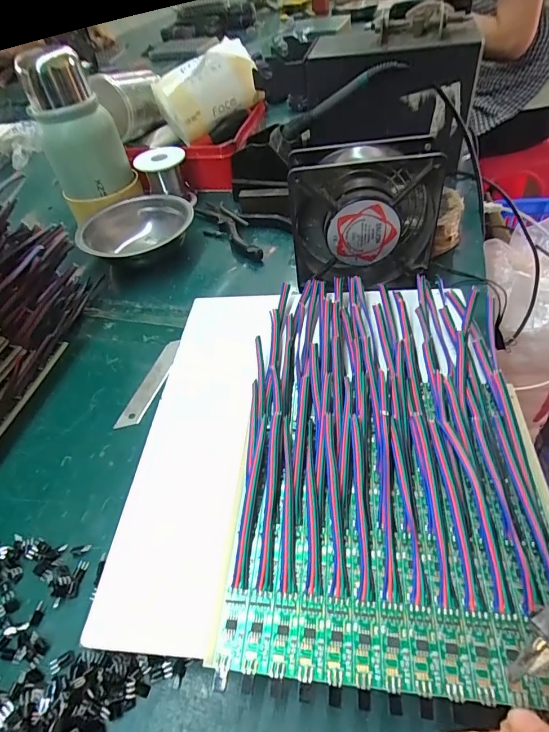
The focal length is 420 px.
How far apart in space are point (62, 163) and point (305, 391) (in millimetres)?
401

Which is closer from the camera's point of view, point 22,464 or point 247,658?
point 247,658

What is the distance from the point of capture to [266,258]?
451 millimetres

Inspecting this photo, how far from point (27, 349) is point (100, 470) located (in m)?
0.15

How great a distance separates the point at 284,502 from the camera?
0.23 m

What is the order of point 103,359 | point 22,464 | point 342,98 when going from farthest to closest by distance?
point 342,98 → point 103,359 → point 22,464

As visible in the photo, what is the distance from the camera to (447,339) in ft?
0.98

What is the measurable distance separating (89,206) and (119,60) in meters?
0.98

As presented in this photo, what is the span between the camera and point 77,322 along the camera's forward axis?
1.345 ft

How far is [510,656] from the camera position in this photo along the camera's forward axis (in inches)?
6.87

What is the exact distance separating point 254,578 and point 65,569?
12.7 cm

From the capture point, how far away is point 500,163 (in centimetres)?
118.3

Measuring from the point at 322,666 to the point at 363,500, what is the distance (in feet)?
0.26

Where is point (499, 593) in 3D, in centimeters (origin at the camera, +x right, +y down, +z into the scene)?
(10.3, 10.4, 19.0)

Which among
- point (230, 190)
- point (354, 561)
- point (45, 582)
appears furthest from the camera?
point (230, 190)

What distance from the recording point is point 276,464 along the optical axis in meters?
0.25

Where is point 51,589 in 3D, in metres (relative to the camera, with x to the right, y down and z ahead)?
(-0.132, 0.132, 0.246)

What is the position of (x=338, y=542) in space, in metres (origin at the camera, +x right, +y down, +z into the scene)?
(0.033, 0.090, 0.213)

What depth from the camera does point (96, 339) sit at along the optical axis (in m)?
0.39

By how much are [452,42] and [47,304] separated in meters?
0.51

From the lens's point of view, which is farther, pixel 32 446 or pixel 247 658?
pixel 32 446

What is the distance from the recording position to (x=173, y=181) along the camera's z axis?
0.53m

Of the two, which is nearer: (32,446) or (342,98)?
(32,446)
